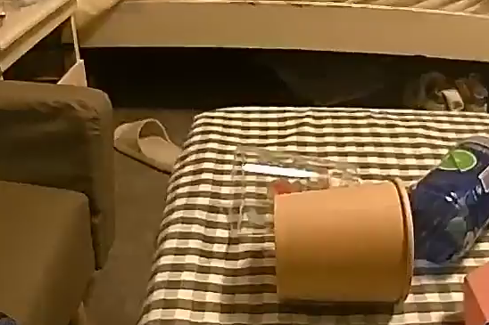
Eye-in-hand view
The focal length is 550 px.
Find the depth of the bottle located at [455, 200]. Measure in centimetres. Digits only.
38.8
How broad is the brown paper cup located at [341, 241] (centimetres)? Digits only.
8.6
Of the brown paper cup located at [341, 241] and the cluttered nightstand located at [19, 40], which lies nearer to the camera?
brown paper cup
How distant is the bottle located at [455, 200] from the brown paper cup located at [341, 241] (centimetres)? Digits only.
11.1
